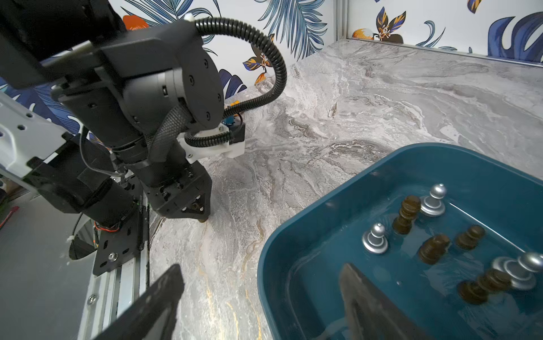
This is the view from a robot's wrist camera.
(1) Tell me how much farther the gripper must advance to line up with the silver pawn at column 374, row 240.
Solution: 91 millimetres
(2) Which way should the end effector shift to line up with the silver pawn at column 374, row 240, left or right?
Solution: Right
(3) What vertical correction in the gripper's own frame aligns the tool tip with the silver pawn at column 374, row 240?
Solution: Down by 73 millimetres
